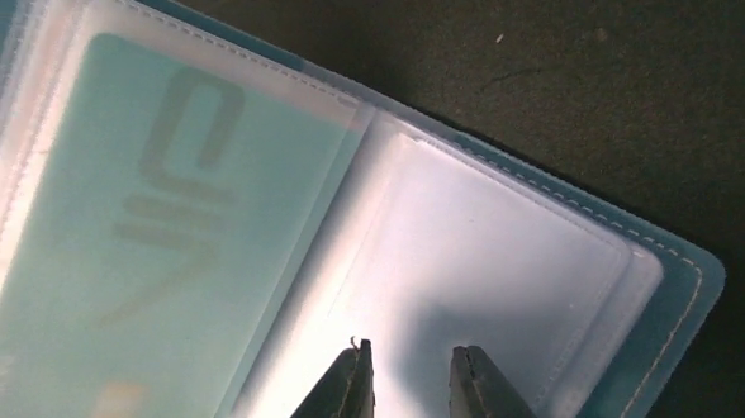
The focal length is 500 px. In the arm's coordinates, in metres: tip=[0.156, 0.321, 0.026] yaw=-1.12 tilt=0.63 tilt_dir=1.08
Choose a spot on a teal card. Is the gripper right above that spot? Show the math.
Teal card: at (188, 188)
Spot straight below the gripper: (438, 355)
Offset right in the picture ≈ -0.037 m
Offset up in the picture ≈ 0.036 m
Picture right, in the arm's axes = (cos(yaw), sin(yaw)) = (cos(-1.12), sin(-1.12)) = (0.436, -0.900)
Picture up, in the arm's axes = (-sin(yaw), cos(yaw)) = (0.900, 0.436)
Move = offset right × picture right + offset up × picture up = -0.037 × (0.436, -0.900) + 0.036 × (0.900, 0.436) = (0.016, 0.049) m
Target = tip + move = (0.156, 0.321) + (0.016, 0.049) = (0.172, 0.370) m
Length of the move = √(0.016² + 0.049²) = 0.052 m
Lined up (within 0.02 m)? 0.052 ≥ 0.02, so no
